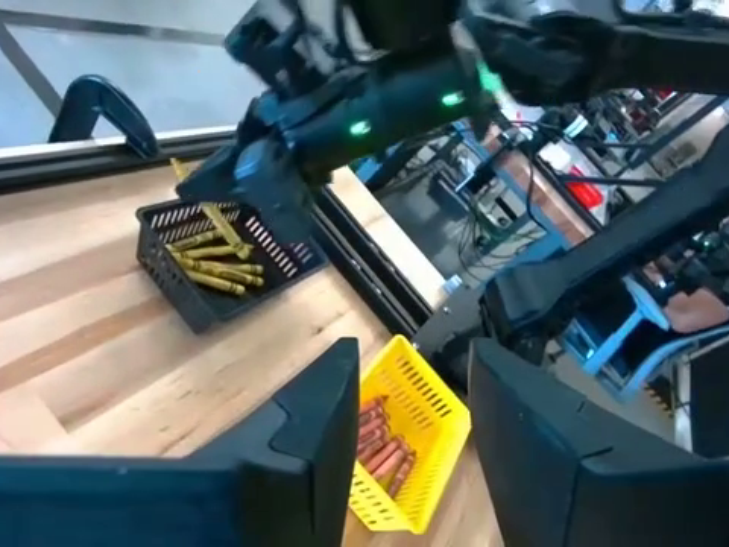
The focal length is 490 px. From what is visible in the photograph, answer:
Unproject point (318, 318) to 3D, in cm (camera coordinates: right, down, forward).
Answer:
(-4.8, 4.7, 51.5)

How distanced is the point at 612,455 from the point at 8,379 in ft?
1.172

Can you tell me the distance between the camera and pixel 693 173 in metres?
0.417

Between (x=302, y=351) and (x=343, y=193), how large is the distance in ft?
0.950

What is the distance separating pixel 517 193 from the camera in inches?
58.27

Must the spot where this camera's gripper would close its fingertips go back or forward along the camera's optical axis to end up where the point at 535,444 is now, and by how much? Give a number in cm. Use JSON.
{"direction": "back", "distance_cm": 3.8}

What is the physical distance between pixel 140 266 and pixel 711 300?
1.521 metres

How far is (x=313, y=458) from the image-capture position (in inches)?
2.28

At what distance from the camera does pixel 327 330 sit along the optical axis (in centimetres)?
51.2

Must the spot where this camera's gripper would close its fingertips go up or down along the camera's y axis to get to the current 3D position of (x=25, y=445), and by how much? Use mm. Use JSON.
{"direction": "down", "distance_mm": 83}

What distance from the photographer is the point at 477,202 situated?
9.133 ft

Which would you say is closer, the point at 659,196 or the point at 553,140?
the point at 659,196

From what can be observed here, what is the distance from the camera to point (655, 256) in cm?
44.0

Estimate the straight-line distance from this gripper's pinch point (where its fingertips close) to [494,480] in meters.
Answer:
0.031

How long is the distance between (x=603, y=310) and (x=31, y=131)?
2.119 metres

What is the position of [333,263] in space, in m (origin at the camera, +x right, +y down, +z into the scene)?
(-0.037, -0.012, 0.584)

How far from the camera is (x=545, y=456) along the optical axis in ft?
0.220

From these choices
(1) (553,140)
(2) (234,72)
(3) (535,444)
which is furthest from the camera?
(2) (234,72)

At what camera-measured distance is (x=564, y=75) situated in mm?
281

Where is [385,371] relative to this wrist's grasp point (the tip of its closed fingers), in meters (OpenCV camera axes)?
(0.009, 0.078, 0.385)

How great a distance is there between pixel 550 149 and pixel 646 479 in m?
1.672

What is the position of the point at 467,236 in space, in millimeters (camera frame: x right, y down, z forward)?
(581, -211, 2780)

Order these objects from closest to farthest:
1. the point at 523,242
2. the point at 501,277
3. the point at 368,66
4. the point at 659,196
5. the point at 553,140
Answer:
the point at 368,66 < the point at 659,196 < the point at 501,277 < the point at 553,140 < the point at 523,242

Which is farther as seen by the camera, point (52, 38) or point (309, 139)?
point (52, 38)

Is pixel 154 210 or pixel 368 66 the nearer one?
pixel 368 66

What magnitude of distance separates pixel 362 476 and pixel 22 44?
2.000 meters

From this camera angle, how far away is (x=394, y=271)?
24.60 inches
